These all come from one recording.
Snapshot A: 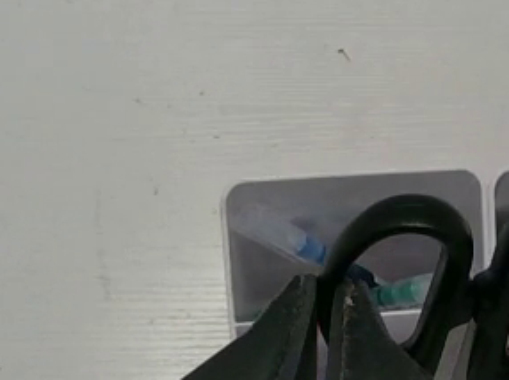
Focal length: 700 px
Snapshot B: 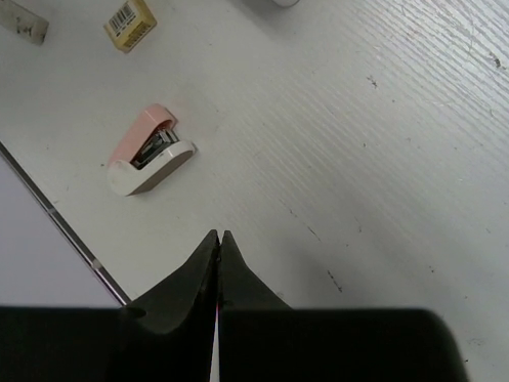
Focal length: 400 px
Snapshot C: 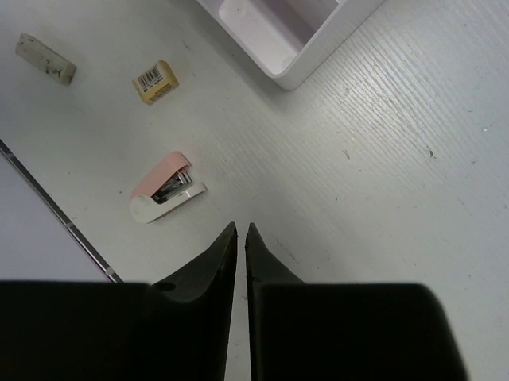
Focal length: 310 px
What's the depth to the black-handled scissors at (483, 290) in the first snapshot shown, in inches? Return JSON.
{"estimate_in": 5.8}
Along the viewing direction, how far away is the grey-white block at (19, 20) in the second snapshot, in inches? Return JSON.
{"estimate_in": 12.2}
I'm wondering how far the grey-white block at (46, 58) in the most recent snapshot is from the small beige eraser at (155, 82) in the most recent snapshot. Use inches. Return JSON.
{"estimate_in": 4.4}
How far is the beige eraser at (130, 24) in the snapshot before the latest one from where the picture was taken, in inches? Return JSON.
{"estimate_in": 10.7}
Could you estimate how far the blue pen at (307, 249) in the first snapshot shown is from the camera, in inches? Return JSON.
{"estimate_in": 11.2}
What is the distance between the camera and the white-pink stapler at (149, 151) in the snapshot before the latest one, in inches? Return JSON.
{"estimate_in": 10.8}
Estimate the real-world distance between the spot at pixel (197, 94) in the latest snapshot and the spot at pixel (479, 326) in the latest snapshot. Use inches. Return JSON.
{"estimate_in": 11.9}
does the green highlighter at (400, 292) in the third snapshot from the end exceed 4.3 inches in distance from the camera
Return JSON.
{"estimate": true}
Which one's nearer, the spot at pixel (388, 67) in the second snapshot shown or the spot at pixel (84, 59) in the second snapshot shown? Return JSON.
{"estimate": "spot at pixel (388, 67) in the second snapshot shown"}
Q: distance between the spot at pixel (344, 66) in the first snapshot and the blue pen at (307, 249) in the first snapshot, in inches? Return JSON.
{"estimate_in": 7.0}
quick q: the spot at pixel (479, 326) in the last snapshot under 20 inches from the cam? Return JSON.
{"estimate": true}
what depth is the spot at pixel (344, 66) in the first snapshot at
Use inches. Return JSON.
{"estimate_in": 16.9}
